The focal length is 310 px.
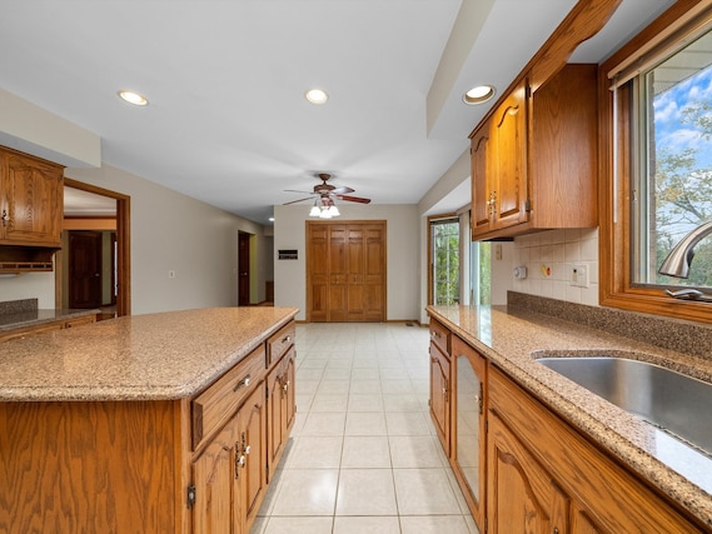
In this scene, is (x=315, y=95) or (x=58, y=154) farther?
(x=58, y=154)

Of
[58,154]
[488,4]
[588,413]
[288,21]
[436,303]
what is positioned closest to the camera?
[588,413]

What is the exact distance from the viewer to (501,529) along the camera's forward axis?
1.07 metres

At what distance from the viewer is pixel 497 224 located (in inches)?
71.6

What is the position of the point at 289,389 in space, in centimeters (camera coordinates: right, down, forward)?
(-42, 79, 202)

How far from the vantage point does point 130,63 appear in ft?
6.25

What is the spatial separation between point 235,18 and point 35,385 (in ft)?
5.57

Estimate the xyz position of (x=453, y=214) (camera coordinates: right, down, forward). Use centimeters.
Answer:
(167, -89, 521)

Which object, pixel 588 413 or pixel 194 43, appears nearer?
pixel 588 413

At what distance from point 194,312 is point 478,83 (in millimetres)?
2168

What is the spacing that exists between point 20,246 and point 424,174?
4.24 m

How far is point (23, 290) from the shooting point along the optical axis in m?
3.02

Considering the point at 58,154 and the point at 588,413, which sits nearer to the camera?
the point at 588,413

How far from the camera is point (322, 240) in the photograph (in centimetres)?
625

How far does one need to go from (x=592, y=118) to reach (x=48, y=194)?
4.08m

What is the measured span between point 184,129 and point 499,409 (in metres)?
3.15

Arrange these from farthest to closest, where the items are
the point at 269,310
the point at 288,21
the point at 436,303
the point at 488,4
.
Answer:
1. the point at 436,303
2. the point at 269,310
3. the point at 288,21
4. the point at 488,4

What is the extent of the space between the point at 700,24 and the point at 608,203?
2.22 ft

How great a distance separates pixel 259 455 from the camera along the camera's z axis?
56.3 inches

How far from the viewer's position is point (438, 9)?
57.8 inches

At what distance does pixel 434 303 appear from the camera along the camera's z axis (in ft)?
18.3

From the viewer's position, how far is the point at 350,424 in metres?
2.33

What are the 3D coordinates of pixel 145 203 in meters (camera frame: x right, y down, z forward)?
(-2.90, -0.88, 4.44)
